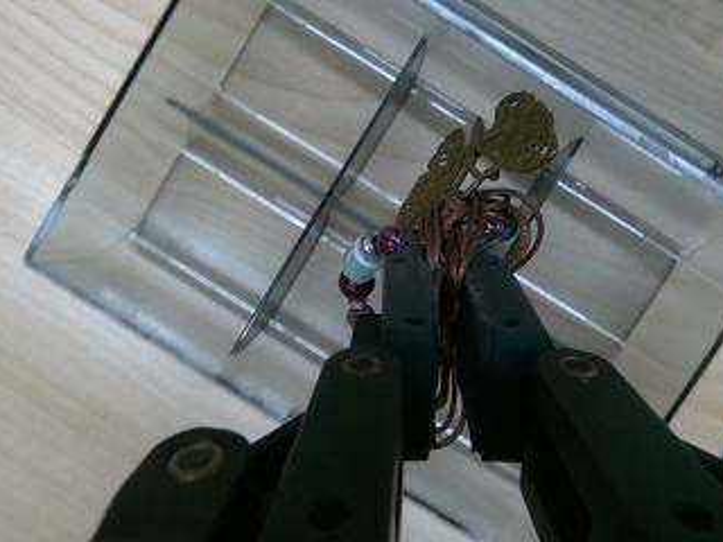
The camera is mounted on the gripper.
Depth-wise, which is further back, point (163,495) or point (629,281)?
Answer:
Point (629,281)
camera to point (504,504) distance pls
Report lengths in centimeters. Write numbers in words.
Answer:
Nineteen centimetres
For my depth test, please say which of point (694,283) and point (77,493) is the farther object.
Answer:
Point (77,493)
